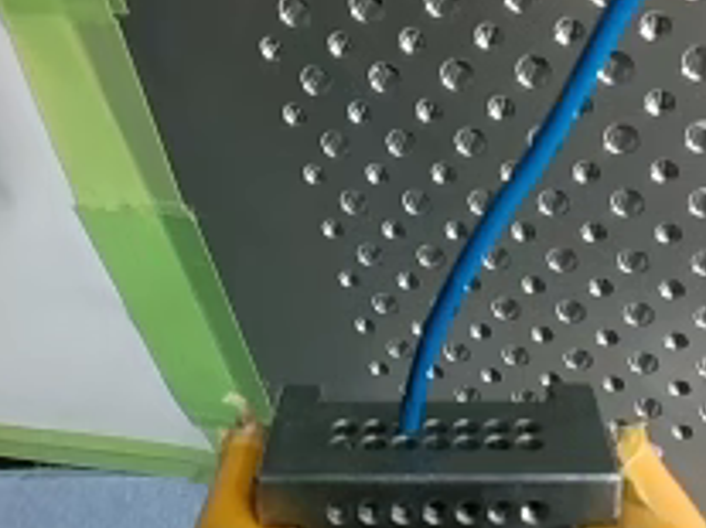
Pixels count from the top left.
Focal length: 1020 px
Tell me whether the green tape strip near (151, 246) is closer to the camera than the spot at pixel (451, 216).
Answer: No.
How far is the spot at pixel (59, 226) from me, looking through this camera?
Answer: Depth: 36.4 cm.
What's the spatial distance between the green tape strip near (151, 246) and the spot at pixel (363, 321)?
Answer: About 7.6 cm.
please estimate depth for the spot at pixel (5, 264)
Answer: It's about 39.0 cm away.
Taking depth into account, what's the distance between the spot at pixel (353, 298) and the spot at pixel (59, 226)?
Answer: They're about 10.7 cm apart.
What's the camera's distance to the spot at pixel (49, 407)?
Answer: Somewhere near 45.3 cm.
